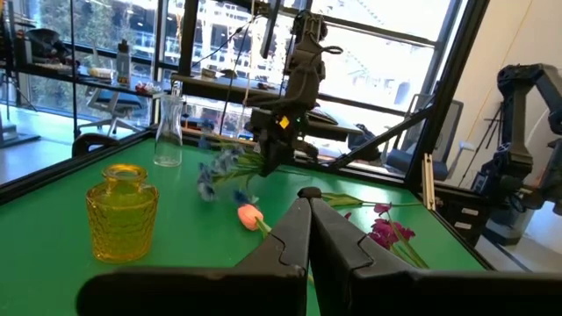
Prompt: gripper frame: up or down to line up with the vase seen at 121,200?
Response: Down.

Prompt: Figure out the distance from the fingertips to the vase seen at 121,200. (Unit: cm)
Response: Roughly 26.6 centimeters.

